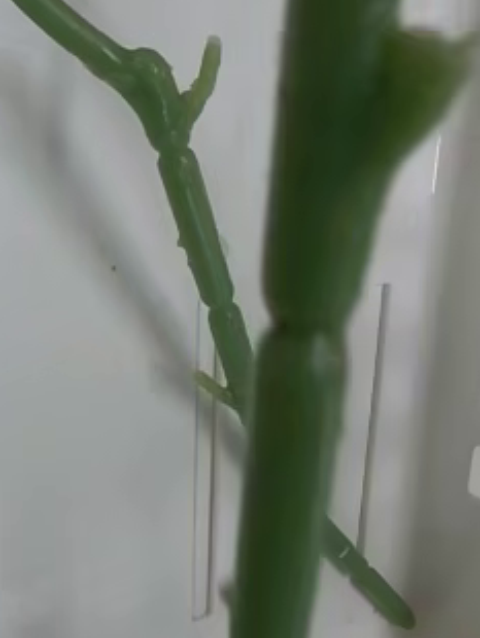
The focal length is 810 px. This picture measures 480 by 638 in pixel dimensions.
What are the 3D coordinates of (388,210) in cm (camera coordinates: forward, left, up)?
(18.6, -3.4, 2.4)

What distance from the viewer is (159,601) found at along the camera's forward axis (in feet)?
0.560

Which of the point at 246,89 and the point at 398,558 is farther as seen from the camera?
the point at 398,558

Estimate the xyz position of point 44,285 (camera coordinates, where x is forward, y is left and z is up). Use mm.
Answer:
(144, 33, 5)

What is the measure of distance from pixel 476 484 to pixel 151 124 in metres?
0.122

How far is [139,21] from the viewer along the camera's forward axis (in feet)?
0.473

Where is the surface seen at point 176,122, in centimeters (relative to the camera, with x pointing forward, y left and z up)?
(14.8, 1.1, 3.4)

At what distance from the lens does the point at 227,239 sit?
16.3 cm

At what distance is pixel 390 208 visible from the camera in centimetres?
18.7

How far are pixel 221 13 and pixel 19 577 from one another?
11.0 cm

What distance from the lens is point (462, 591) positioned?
0.208m

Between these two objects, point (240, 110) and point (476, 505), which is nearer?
point (240, 110)

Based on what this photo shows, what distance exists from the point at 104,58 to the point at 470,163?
0.096 meters

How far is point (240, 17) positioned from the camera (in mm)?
155

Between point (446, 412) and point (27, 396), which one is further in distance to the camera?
point (446, 412)

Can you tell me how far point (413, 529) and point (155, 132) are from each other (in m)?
0.129

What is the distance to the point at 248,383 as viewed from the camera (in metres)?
0.165

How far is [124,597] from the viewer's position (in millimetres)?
166

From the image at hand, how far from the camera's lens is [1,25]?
0.434 ft

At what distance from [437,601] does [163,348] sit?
0.114 metres

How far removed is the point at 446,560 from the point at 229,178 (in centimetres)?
12.0
